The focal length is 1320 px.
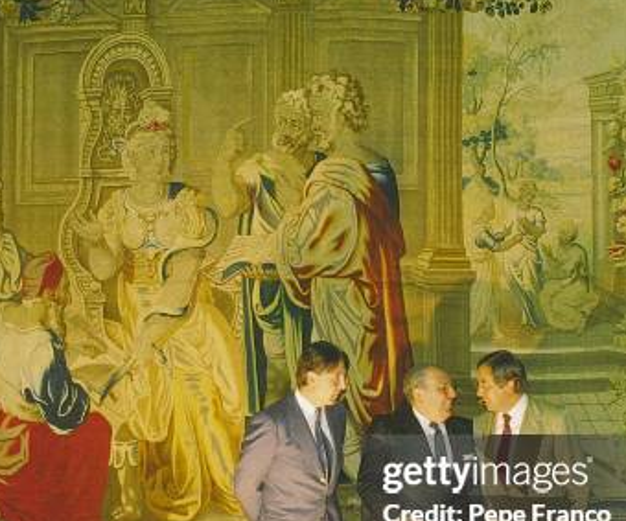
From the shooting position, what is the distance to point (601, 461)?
7.14m

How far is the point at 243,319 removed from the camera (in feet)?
23.6

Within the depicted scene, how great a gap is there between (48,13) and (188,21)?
2.54 feet

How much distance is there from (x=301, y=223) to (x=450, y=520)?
5.99ft

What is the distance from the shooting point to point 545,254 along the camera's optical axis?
7186 mm

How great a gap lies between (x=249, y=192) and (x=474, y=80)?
53.3 inches

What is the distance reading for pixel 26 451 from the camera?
7180 millimetres

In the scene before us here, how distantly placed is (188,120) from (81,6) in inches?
33.8

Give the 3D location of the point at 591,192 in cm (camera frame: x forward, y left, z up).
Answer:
(722, -150, 36)

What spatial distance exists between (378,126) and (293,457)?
204cm

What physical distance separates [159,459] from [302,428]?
4.25ft

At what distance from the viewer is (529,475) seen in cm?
663

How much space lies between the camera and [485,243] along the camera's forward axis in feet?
23.6

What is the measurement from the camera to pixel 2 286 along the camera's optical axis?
7.23 meters

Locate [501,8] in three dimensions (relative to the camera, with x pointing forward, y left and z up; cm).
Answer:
(724, -101, 135)

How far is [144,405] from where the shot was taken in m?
7.20

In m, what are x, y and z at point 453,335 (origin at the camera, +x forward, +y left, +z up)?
(7.17, -0.76, -0.41)

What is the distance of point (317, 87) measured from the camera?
7.26 m
